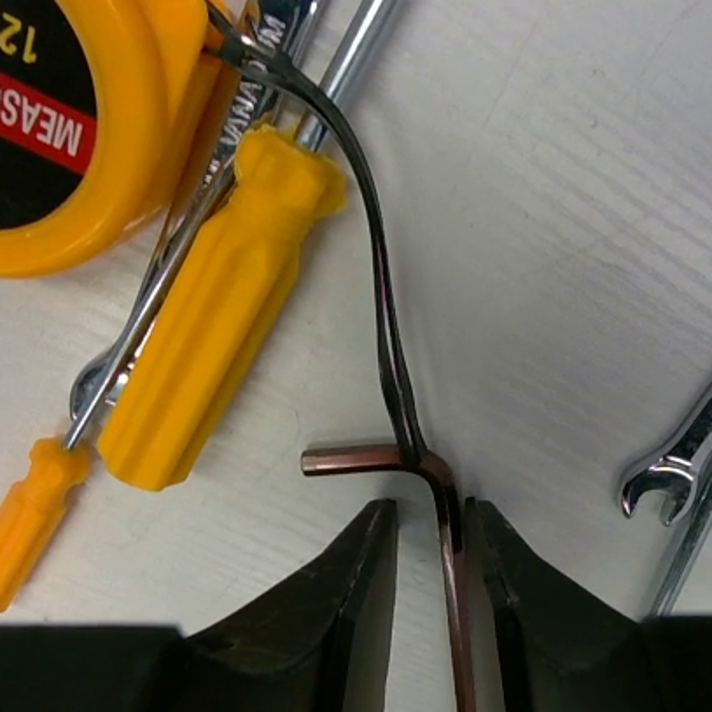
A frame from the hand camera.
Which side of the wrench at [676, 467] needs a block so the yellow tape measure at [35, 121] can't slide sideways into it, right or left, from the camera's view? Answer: left
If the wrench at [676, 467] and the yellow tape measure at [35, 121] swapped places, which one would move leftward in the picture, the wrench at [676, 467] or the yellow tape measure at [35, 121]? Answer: the wrench
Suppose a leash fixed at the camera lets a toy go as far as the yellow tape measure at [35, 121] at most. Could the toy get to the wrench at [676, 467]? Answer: no
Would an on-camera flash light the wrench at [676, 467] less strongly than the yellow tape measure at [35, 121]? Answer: yes
